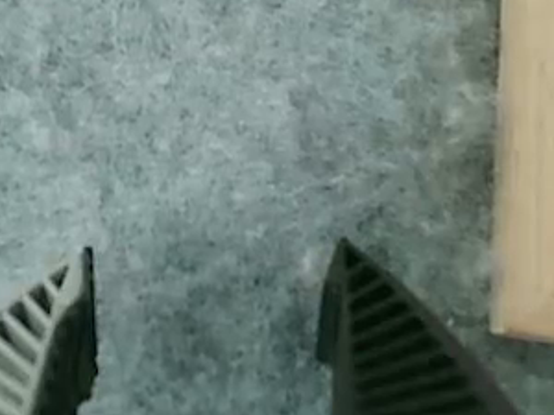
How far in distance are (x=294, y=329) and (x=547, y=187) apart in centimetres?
5.0

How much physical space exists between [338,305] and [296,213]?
0.123ft

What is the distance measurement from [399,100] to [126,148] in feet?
0.170

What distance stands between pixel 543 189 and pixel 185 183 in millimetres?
62

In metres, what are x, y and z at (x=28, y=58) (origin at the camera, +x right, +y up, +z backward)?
(-0.047, 0.028, -0.153)

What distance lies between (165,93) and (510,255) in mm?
68

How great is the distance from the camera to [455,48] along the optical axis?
0.527 feet

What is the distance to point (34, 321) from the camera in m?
0.111

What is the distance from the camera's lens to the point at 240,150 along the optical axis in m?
0.154

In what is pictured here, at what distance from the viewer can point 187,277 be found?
0.149 metres

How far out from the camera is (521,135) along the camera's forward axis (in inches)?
5.92

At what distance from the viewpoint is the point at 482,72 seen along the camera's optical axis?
0.526 ft

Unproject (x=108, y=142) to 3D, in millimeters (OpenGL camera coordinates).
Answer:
(-31, 12, -152)

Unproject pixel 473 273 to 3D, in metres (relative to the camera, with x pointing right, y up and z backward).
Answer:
(0.035, -0.012, -0.154)

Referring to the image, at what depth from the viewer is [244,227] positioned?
0.497 feet

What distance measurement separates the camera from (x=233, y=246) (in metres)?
0.151

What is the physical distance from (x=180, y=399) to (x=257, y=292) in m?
0.023

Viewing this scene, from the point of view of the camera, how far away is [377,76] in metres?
0.159
